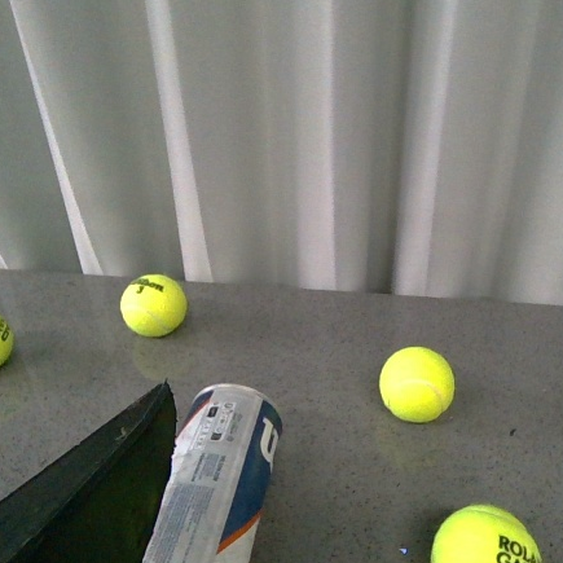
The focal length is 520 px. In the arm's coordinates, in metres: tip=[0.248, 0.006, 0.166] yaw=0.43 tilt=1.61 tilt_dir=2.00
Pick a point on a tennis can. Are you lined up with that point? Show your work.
Tennis can: pixel (214, 489)
Where the gripper would land if lowered vertically: below the image
Offset right in the image ≈ -0.090 m
Offset up in the image ≈ 0.146 m
Image right, in the arm's axes = (cos(yaw), sin(yaw)) = (cos(0.43), sin(0.43)) = (0.909, 0.417)
Image up, in the arm's axes = (-sin(yaw), cos(yaw)) = (-0.417, 0.909)
Move = offset right × image right + offset up × image up = -0.090 × (0.909, 0.417) + 0.146 × (-0.417, 0.909) = (-0.143, 0.095) m
Goal = tip + move = (0.248, 0.006) + (-0.143, 0.095) = (0.105, 0.101) m
Distance to move = √((-0.143)² + 0.095²) = 0.172 m
Lined up (within 0.02 m)? 0.172 ≥ 0.02, so no
